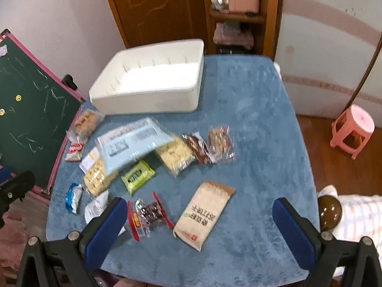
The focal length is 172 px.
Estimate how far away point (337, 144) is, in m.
0.99
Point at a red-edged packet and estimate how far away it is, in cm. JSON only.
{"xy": [148, 215], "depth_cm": 31.4}
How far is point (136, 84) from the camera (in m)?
0.56
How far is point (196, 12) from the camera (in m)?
1.14
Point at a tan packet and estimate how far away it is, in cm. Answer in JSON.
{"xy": [204, 215], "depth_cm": 30.3}
